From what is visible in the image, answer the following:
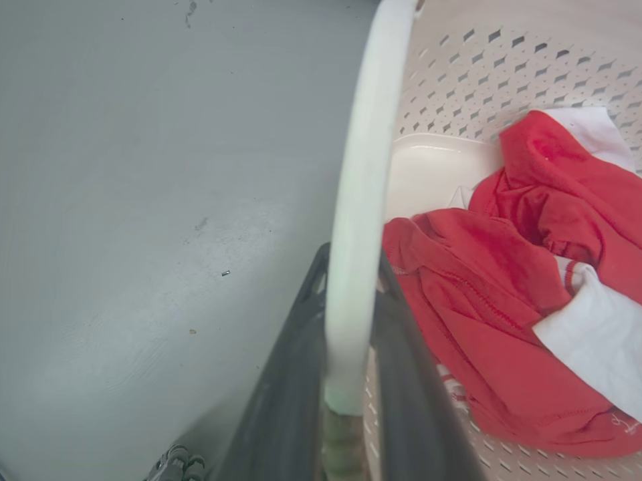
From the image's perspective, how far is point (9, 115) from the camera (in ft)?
1.468

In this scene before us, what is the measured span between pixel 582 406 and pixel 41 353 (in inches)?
22.78

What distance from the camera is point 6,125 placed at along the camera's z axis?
1.467 feet

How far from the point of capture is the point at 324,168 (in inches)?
18.30

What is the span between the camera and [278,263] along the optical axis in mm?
445

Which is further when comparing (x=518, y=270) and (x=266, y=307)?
(x=266, y=307)

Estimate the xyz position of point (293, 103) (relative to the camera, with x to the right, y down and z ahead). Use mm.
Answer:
(-39, -195, 465)

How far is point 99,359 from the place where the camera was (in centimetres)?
45.2

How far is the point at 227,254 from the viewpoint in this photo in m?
0.458

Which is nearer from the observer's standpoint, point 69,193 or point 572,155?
point 572,155

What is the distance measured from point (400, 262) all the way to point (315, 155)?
27.0cm

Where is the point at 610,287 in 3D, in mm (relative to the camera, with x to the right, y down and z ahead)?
(181, 30, 185)

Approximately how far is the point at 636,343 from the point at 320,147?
399mm

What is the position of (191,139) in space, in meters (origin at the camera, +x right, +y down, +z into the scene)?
(-0.175, -0.138, 0.462)

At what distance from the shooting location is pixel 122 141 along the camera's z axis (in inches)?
18.00

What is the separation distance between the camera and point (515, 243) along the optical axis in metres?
0.197

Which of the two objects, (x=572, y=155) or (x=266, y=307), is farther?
(x=266, y=307)

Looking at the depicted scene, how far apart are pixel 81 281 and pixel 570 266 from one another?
1.754 ft

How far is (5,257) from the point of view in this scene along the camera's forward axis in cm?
44.7

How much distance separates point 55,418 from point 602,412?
589mm

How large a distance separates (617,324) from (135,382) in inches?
20.43
